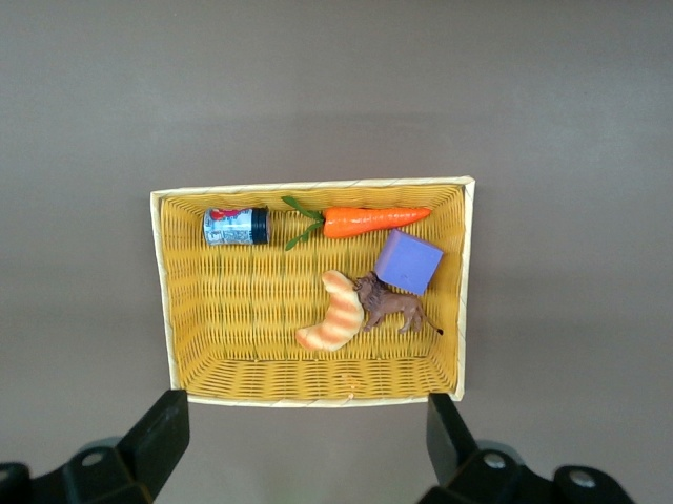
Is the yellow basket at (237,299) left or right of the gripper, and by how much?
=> left by 12.9 cm
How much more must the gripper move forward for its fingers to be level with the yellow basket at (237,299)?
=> around 40.8 cm
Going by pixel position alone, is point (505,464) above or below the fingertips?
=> below
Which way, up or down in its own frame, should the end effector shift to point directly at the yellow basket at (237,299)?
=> down
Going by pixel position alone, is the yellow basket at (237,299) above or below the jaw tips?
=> above
